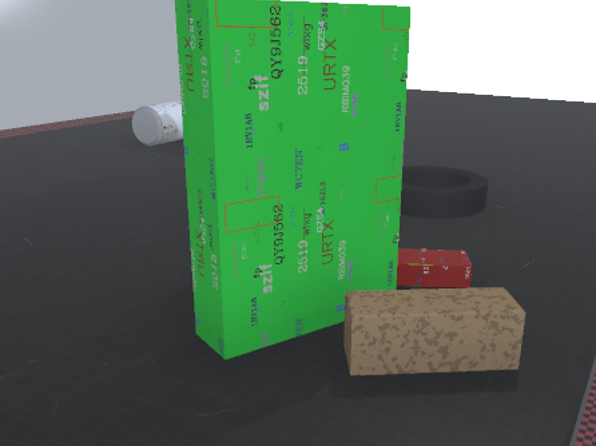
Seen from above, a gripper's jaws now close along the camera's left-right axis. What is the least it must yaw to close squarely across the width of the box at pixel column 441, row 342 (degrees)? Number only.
88
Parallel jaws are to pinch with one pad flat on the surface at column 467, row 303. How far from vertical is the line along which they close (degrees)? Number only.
0
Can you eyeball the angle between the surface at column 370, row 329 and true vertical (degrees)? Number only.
0
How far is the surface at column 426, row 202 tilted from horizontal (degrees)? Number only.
90
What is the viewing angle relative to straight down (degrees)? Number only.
72
